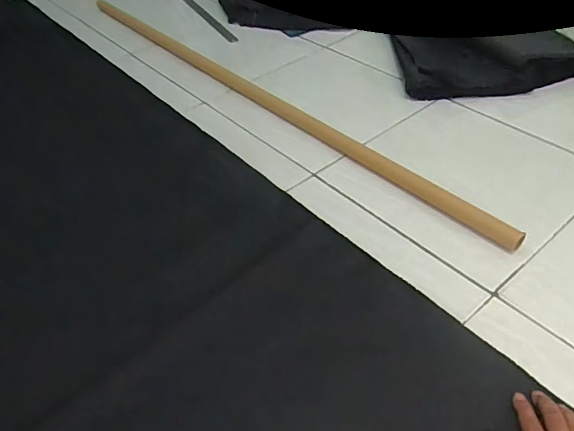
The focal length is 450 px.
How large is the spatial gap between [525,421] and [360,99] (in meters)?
0.755

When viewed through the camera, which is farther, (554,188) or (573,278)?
(554,188)

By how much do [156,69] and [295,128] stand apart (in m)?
0.466

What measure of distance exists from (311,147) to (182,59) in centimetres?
54.0

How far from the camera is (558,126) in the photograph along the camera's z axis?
35.19 inches

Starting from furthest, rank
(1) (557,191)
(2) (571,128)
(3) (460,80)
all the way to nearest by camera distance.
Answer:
(3) (460,80) → (2) (571,128) → (1) (557,191)

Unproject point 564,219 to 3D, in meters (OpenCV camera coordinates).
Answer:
(0.463, 0.007, 0.728)

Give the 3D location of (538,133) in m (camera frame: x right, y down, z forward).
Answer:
(0.507, -0.165, 0.892)

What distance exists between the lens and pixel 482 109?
97.2cm

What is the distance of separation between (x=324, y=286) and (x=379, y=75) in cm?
64.3

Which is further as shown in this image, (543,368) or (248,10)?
(248,10)

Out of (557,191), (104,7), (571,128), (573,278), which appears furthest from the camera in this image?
(104,7)

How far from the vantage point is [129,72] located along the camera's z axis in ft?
3.905

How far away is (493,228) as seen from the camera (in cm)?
69.8

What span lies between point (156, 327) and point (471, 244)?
49.5 centimetres

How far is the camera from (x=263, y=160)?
2.983 ft

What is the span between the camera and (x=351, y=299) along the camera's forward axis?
2.136ft

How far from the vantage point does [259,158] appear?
2.997 feet

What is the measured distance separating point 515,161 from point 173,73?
84.3 cm

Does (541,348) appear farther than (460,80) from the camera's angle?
No

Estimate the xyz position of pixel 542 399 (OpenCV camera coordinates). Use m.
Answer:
(0.302, 0.216, 0.502)

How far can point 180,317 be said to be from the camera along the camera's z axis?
2.032ft

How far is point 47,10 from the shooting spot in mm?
1566
